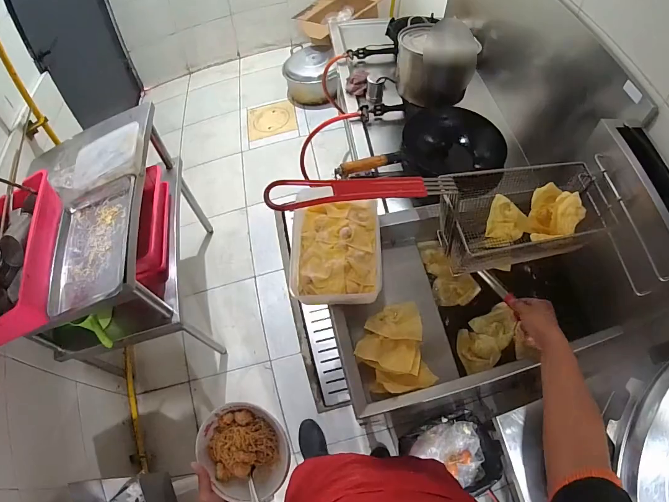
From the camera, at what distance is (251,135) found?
7.445ft

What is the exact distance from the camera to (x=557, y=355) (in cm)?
50.0

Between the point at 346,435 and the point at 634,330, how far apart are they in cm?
116.7

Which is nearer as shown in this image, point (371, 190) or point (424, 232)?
point (371, 190)

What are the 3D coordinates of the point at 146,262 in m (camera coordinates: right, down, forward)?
(-0.580, 0.018, 1.063)

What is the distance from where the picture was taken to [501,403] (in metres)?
1.397

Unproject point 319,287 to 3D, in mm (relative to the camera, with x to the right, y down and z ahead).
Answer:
(-28, 65, 693)

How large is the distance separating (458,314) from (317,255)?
13.53 inches

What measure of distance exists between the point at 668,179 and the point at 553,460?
1.893ft

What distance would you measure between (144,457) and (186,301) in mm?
783

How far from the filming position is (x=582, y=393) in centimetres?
43.6

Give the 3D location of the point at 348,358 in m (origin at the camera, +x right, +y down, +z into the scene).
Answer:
(0.022, 0.196, 0.681)

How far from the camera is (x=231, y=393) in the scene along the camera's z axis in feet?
5.037

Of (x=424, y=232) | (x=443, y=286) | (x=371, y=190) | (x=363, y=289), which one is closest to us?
(x=371, y=190)

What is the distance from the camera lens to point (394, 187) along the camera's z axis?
50.5 centimetres

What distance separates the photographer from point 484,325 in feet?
2.598

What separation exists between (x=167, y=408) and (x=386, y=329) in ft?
4.314

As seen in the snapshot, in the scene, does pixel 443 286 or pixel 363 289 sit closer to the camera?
pixel 363 289

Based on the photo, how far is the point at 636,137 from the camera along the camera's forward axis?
22.68 inches

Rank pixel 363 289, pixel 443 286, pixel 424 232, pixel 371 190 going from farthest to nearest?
pixel 424 232 > pixel 443 286 > pixel 363 289 > pixel 371 190

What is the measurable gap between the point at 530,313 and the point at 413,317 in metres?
0.241

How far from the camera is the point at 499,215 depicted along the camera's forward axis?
715 mm
